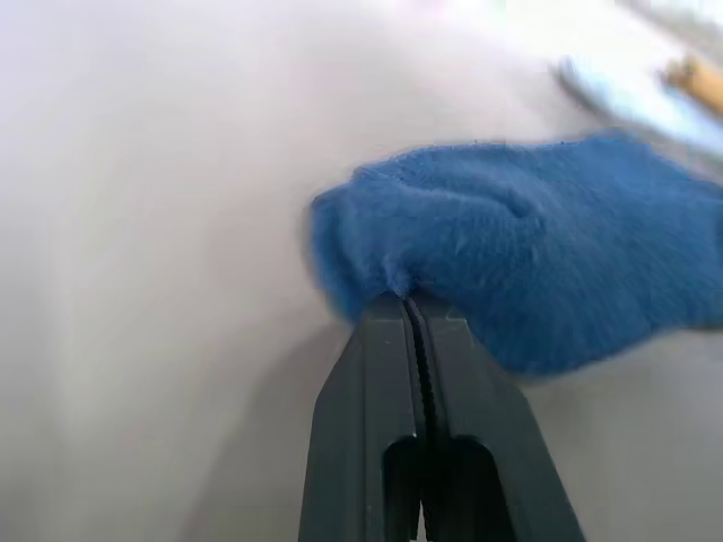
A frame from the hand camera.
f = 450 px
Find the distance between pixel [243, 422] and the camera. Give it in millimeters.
87 millimeters.
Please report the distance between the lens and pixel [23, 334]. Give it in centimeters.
8.7 centimeters.
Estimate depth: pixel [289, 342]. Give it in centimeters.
10.0 centimeters.
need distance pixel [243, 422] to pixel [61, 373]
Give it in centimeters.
3.7 centimeters.
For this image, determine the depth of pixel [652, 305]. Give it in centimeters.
11.4 centimeters.
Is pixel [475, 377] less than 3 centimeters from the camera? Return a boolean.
False
